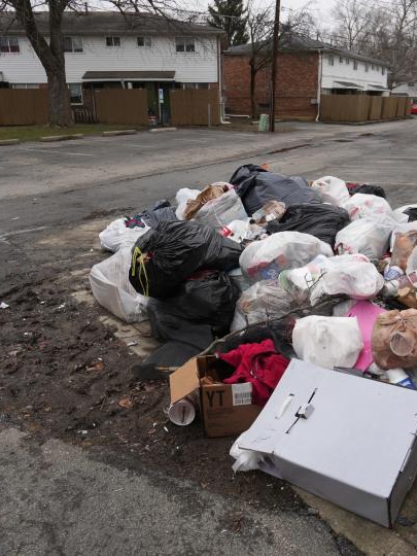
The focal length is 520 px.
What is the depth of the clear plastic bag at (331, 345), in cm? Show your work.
Edges: (291, 342), (362, 342)
Real span ≈ 38.7 cm
Apparent span = 362 − 291 = 71 px
Distance = focal length × real span ÷ apparent span = 520 × 38.7 ÷ 71 = 283.4 cm
